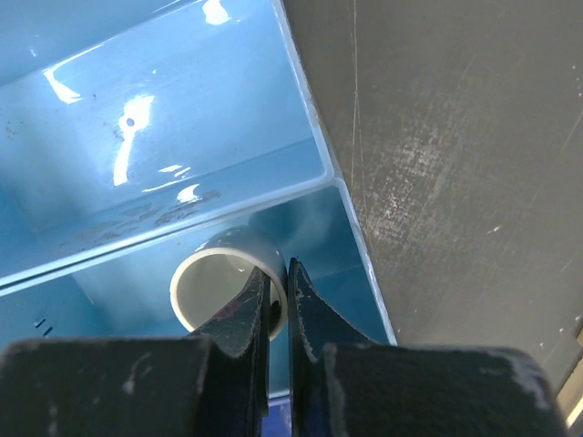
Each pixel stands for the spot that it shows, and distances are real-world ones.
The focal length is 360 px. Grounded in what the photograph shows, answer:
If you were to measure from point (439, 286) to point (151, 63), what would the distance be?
17.9cm

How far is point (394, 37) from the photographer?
146 millimetres

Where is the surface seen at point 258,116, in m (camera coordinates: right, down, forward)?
(-0.015, -0.047, 0.159)

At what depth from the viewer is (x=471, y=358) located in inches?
1.32

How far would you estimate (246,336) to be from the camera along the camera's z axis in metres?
0.07

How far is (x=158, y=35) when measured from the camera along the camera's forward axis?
14.7 cm

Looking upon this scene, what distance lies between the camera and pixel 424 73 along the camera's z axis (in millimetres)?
151

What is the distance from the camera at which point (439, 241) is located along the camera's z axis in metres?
0.18

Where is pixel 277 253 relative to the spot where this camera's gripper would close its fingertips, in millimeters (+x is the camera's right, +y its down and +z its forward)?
(-2, -7, -4)

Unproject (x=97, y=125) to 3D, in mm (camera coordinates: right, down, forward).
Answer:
(-90, -45, 164)

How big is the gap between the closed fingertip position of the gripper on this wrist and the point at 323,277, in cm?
4.7

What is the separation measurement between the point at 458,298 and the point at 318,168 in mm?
137

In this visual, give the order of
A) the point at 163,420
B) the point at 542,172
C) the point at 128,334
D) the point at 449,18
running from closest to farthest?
the point at 163,420 < the point at 449,18 < the point at 542,172 < the point at 128,334

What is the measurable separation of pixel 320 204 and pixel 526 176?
0.10 meters

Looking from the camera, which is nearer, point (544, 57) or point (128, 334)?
point (544, 57)

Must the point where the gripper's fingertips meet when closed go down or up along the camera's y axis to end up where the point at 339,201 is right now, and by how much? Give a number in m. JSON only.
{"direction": "up", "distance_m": 0.030}

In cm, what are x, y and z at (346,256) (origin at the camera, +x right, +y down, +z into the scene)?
(2.9, 1.8, 18.5)

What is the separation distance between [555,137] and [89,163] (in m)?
0.22

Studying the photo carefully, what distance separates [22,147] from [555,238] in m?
0.27

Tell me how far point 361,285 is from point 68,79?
0.546 feet

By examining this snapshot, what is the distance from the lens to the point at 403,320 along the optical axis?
20.4cm

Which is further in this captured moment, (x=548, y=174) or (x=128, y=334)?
(x=128, y=334)

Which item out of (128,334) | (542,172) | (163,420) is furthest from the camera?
(128,334)

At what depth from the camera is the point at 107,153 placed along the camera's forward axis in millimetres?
169

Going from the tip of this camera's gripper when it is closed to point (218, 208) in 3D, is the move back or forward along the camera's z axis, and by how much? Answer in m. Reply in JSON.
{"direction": "back", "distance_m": 0.043}

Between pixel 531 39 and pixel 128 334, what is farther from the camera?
pixel 128 334

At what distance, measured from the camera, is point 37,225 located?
0.608ft
